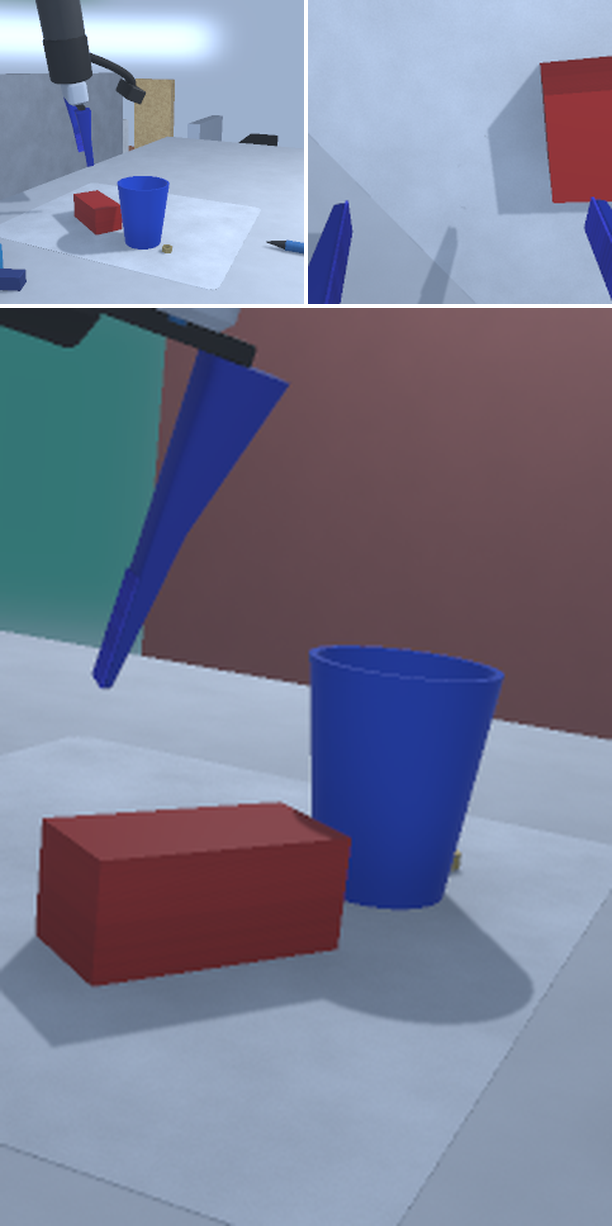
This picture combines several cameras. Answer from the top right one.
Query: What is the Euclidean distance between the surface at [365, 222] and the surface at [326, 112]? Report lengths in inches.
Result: Straight line: 2.5 inches.
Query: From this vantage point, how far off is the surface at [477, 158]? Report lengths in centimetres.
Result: It's 21.7 centimetres away.
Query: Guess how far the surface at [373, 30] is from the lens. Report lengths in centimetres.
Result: Around 19.4 centimetres.
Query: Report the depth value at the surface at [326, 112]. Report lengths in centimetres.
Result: The depth is 21.6 centimetres.
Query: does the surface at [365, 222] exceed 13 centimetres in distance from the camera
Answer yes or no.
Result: yes
